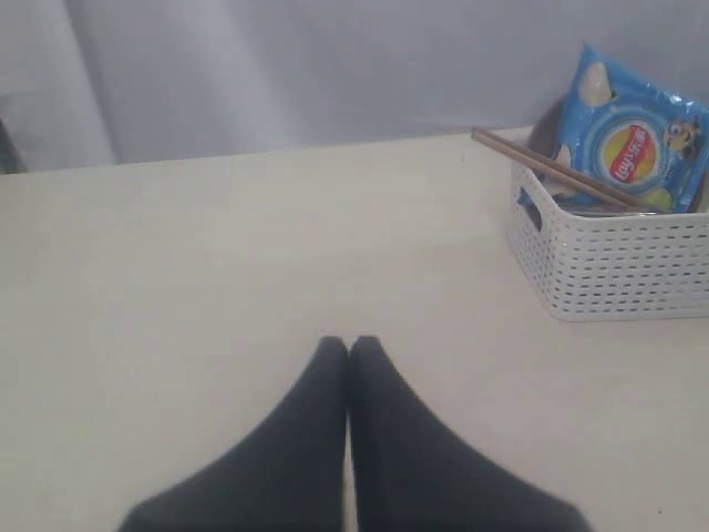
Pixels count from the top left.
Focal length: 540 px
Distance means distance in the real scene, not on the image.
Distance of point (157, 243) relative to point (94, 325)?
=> 11.1cm
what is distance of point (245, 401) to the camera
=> 35.2cm
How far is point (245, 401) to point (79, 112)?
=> 49.7cm
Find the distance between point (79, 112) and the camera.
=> 67.9cm
